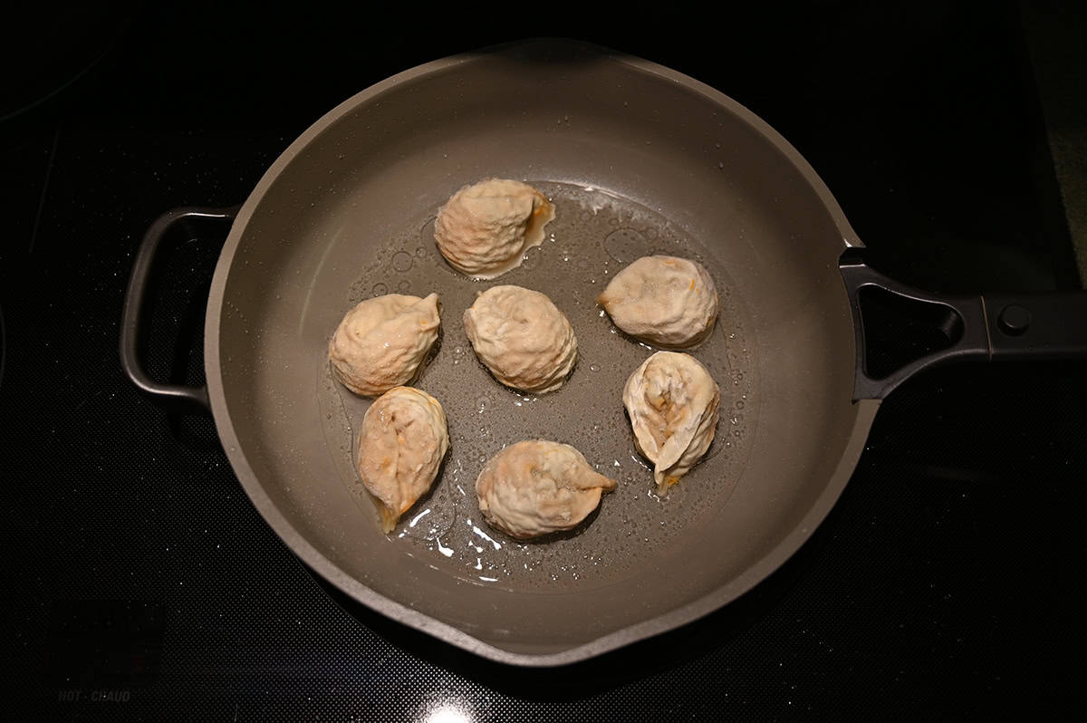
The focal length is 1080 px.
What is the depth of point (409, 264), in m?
0.52
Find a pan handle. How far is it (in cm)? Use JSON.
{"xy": [140, 306], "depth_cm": 45.1}
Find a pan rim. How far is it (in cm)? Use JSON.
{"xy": [428, 620], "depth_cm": 40.1}
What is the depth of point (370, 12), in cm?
56.7
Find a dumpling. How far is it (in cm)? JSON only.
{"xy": [401, 449], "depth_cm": 45.7}
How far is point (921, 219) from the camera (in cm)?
54.1
